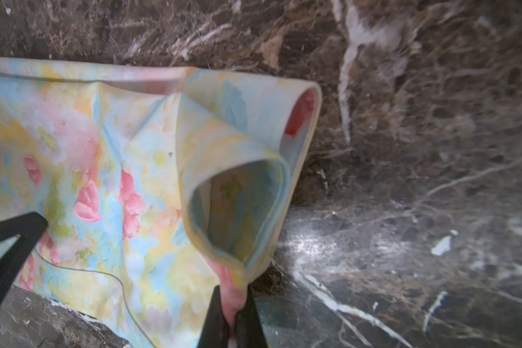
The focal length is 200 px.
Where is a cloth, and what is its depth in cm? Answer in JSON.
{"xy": [151, 138], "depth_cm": 11.9}
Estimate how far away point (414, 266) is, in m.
0.11
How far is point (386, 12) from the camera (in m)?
0.09
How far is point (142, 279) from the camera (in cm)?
13.3
